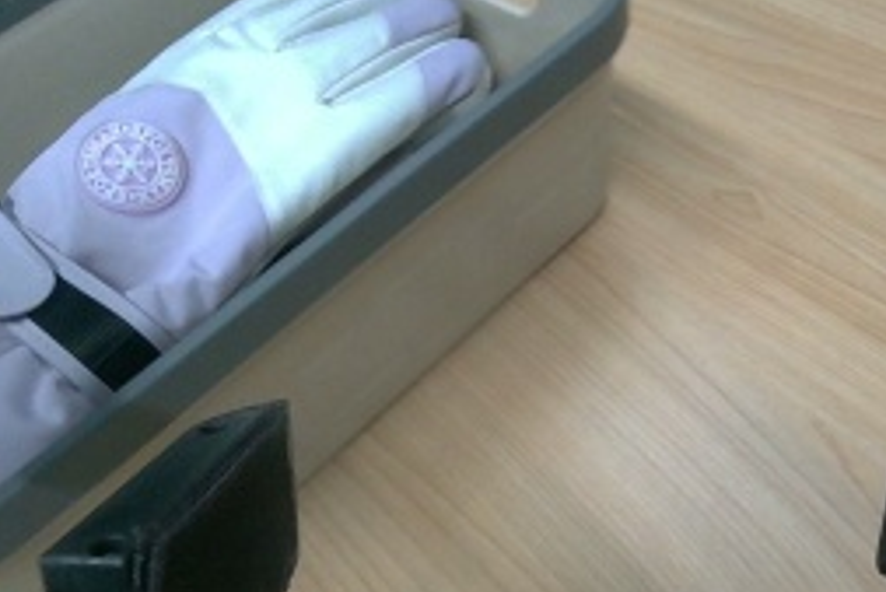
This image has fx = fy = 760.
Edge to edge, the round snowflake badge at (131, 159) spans 3 cm.
